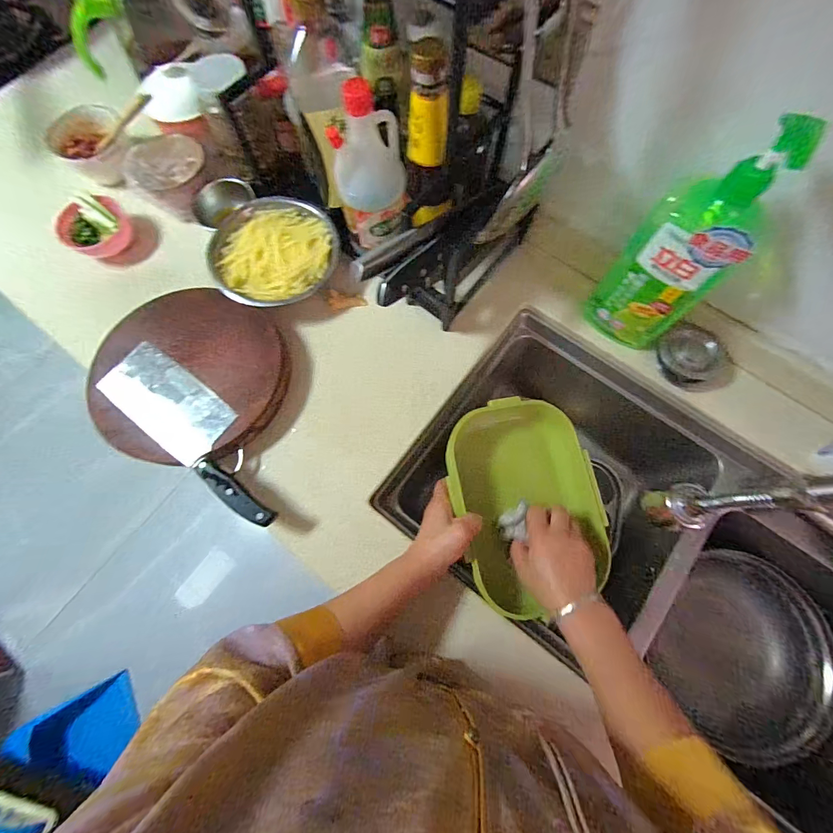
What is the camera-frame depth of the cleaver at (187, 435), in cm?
47.0
